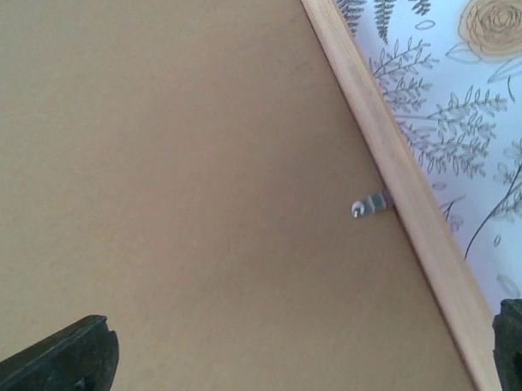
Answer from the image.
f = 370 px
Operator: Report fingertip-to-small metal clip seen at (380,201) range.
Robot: 3.7 inches
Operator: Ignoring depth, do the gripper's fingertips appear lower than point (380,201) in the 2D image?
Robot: yes
